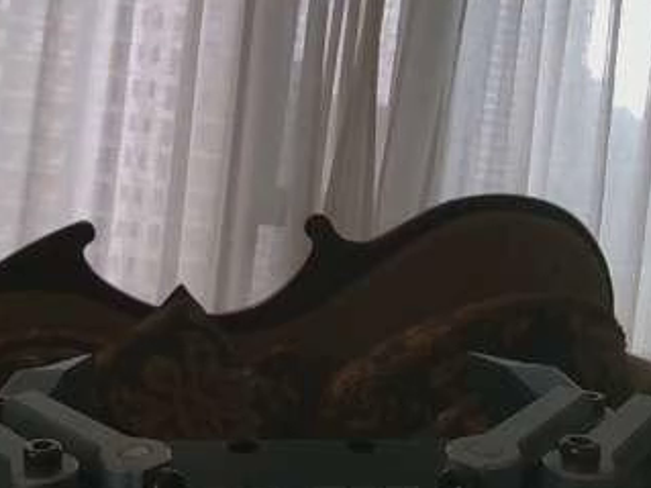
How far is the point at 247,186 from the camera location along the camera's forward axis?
244.2 centimetres

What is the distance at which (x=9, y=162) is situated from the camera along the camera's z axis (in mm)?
2233

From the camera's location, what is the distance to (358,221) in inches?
99.77

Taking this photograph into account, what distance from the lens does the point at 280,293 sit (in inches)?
75.26

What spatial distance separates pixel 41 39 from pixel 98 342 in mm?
1091

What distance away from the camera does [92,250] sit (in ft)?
7.656

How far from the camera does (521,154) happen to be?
2.715 m

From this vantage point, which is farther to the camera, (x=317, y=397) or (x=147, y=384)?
(x=317, y=397)

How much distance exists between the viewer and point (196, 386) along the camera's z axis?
4.893 ft

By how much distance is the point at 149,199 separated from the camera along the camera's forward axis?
2.362 m

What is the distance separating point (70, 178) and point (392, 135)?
3.334 feet

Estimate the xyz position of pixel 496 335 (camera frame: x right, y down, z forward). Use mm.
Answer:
(358, 190, 1763)

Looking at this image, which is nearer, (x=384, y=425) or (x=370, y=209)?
(x=384, y=425)

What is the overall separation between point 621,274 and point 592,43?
30.71 inches

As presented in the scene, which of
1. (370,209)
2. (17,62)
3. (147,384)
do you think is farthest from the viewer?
(370,209)

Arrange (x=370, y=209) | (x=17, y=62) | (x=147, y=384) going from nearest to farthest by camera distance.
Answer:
(x=147, y=384), (x=17, y=62), (x=370, y=209)

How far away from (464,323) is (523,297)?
14.8cm

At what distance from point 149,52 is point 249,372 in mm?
1165

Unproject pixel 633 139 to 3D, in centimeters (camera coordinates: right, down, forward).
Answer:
(103.4, -35.8, 280.1)

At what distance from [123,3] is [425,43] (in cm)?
96.5

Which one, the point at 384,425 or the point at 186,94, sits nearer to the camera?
the point at 384,425

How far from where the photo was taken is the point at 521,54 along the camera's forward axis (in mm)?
2678

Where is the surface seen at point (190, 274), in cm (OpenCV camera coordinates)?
(-40.9, 8.9, 241.1)
